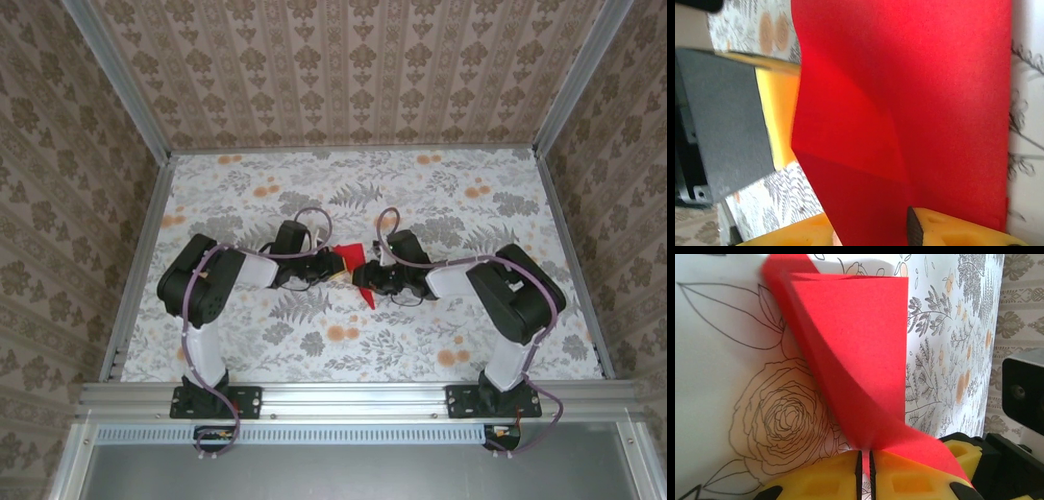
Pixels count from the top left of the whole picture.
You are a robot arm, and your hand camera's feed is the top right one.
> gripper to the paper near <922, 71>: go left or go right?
right
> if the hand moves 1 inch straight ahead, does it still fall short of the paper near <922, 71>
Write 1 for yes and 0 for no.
0
